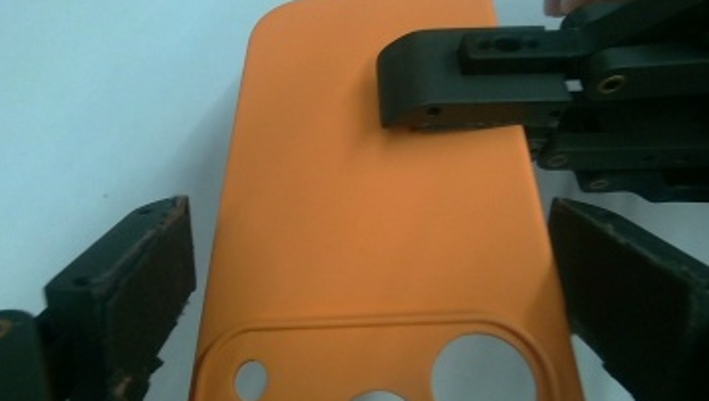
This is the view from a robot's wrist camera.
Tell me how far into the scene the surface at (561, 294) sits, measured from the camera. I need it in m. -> 0.076 meters
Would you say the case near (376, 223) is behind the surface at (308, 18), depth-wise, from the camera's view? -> No
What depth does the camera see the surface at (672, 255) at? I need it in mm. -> 69 millimeters
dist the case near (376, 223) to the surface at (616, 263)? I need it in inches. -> 1.8 inches
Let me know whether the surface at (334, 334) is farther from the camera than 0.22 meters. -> No
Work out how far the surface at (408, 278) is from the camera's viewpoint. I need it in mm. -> 91 millimeters
